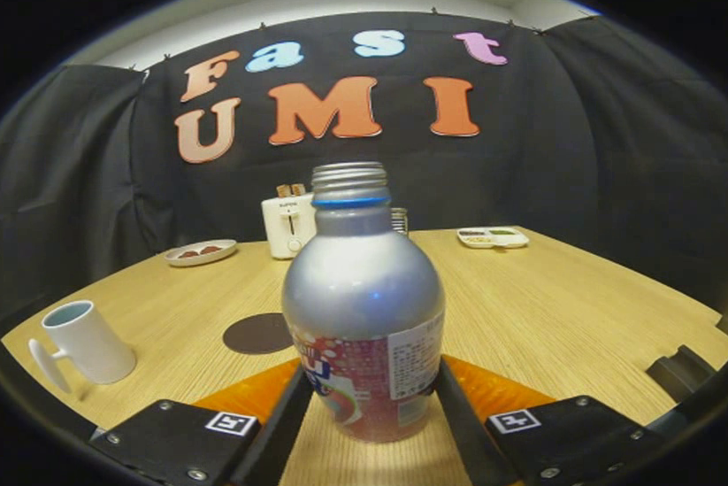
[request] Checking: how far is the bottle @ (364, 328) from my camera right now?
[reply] That's 9.7 centimetres.
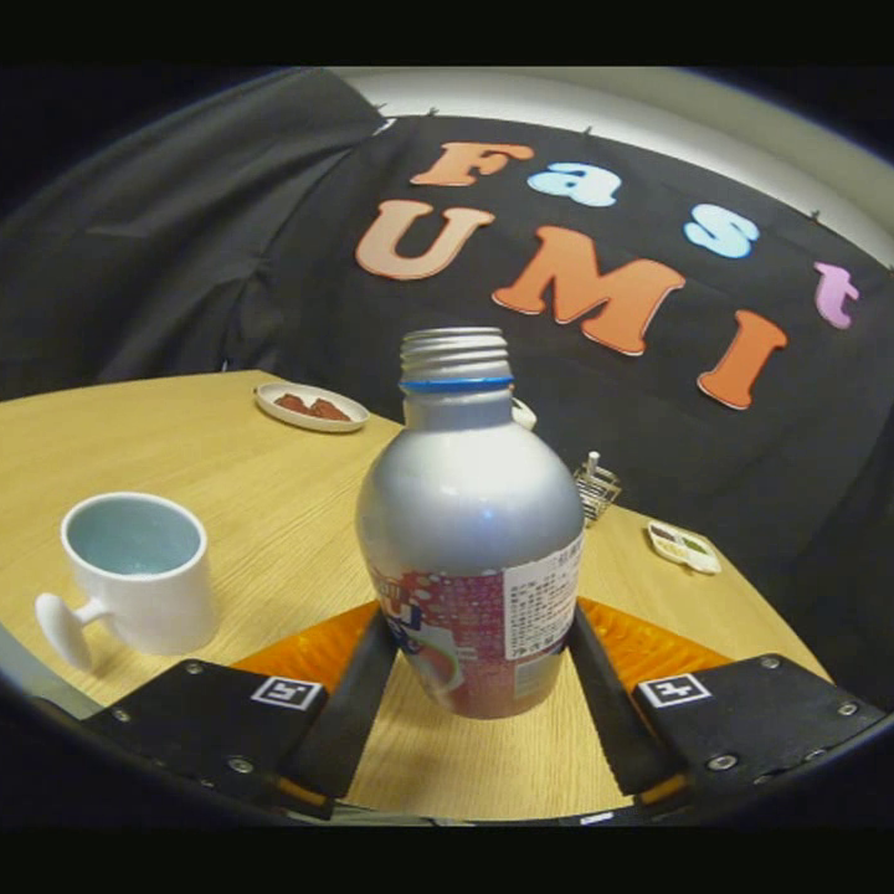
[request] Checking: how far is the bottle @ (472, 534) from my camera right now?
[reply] That's 9.5 centimetres.
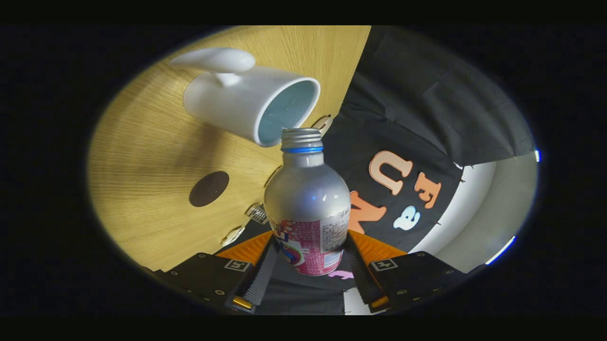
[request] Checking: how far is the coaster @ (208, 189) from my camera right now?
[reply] That's 27.3 centimetres.
